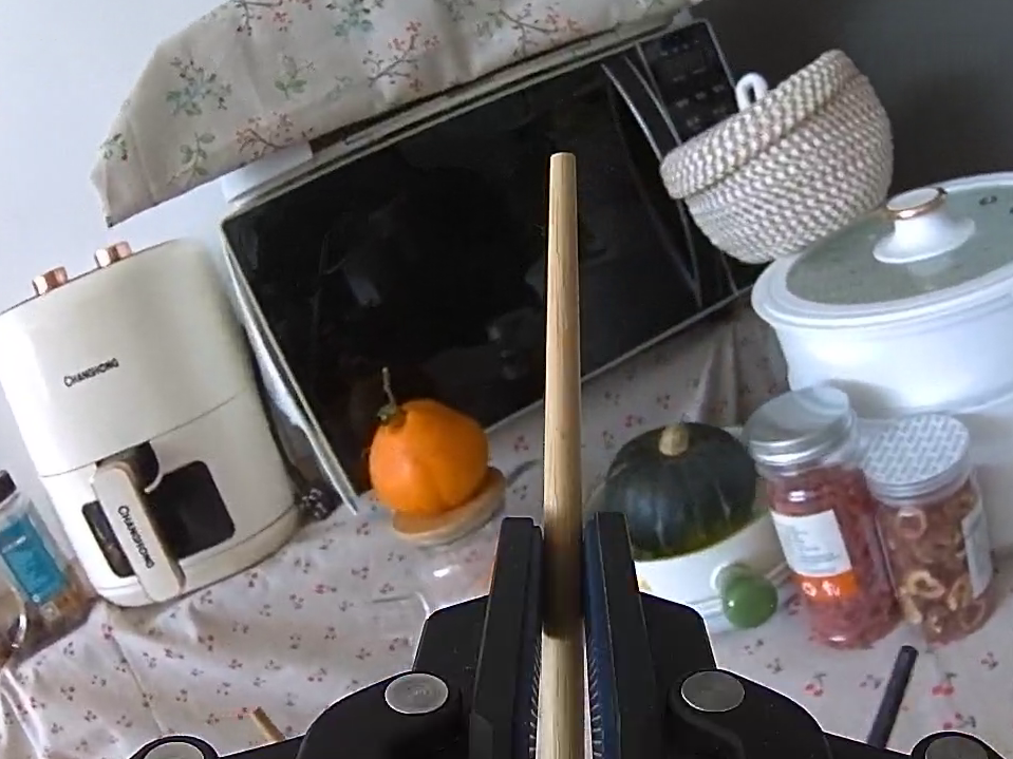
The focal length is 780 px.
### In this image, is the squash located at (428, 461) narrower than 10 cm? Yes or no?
yes

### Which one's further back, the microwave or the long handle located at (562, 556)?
the microwave

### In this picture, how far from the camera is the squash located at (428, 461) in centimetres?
about 48.4 cm

